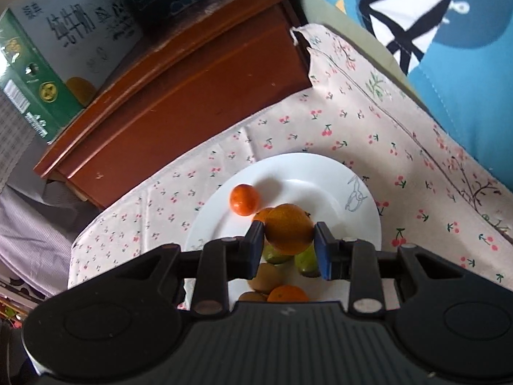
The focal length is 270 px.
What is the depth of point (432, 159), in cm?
18.0
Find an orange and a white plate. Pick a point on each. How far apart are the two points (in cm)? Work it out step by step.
Orange: pixel (245, 199), depth ≈ 26.8 cm
White plate: pixel (314, 182), depth ≈ 26.8 cm
Gap across the image ≈ 7.0 cm
Depth gap = 26.8 - 26.8 = 0.0 cm
Total distance = √(gap across the image² + depth gap²) = √(7.0² + 0.0²) = 7.0 cm
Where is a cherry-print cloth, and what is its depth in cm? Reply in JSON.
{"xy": [437, 200], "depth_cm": 20.1}
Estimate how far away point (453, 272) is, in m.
0.066
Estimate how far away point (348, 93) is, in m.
0.292
